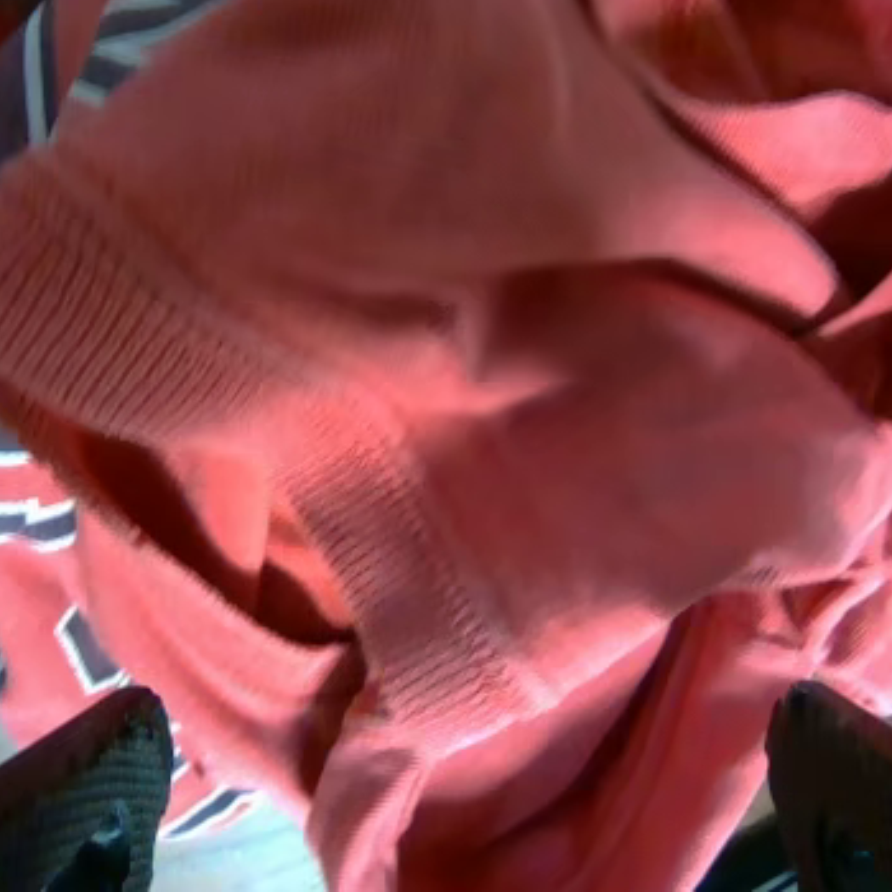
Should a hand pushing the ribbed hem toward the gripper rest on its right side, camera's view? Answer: no
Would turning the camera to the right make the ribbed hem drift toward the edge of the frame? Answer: yes
